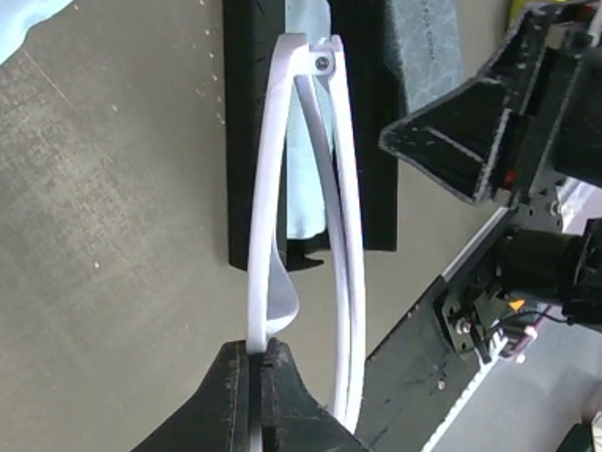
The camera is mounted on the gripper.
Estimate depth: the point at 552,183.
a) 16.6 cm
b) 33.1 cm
b)
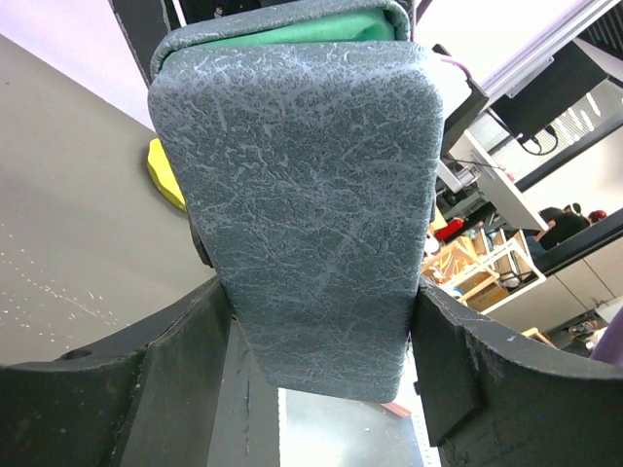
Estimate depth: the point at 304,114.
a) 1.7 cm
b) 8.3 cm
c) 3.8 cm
b)
